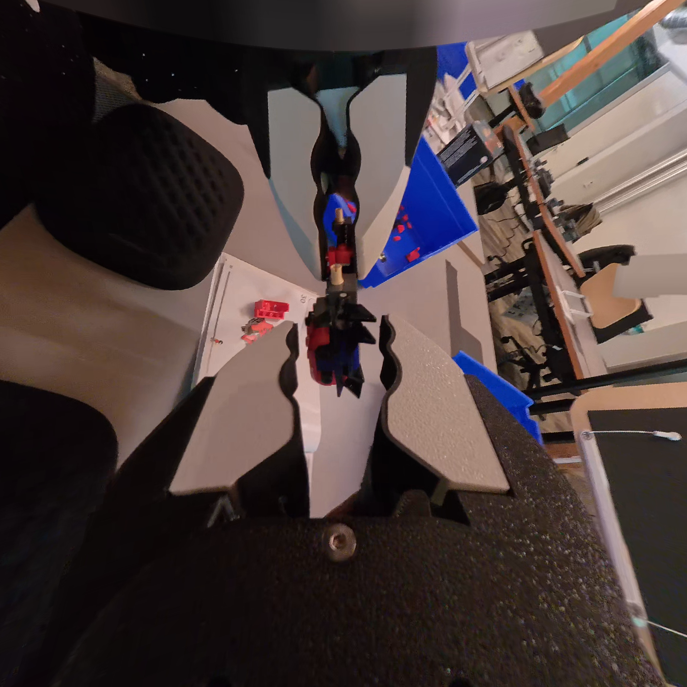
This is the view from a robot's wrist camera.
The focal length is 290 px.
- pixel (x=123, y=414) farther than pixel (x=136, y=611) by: 7 inches
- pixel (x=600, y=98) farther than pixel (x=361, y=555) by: 182 inches
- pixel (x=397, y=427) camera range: 3 inches
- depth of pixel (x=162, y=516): 2 inches
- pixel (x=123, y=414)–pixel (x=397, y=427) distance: 9 inches
